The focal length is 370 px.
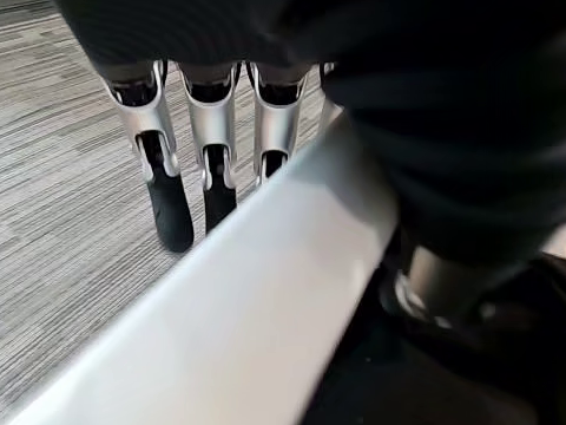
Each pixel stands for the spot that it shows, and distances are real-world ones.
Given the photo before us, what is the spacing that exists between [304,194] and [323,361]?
0.113 ft

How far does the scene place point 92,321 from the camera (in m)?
0.46

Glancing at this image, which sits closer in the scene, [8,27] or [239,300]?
[239,300]

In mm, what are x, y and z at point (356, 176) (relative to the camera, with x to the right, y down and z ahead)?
(17, -8, 86)

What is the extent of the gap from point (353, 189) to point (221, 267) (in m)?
0.04

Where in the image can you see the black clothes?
[439,416]

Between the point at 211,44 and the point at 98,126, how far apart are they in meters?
0.70

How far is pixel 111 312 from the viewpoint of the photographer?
0.48 m

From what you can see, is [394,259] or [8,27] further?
[8,27]

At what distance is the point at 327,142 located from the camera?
0.09 metres

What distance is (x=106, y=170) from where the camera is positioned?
0.62 metres

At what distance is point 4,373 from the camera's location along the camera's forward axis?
0.40 m

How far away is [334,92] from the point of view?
70 millimetres

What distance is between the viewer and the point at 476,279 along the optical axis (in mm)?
86

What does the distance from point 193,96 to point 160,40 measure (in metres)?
0.06

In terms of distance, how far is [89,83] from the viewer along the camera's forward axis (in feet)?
2.42

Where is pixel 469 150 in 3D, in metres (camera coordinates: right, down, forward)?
(0.031, -0.010, 0.063)
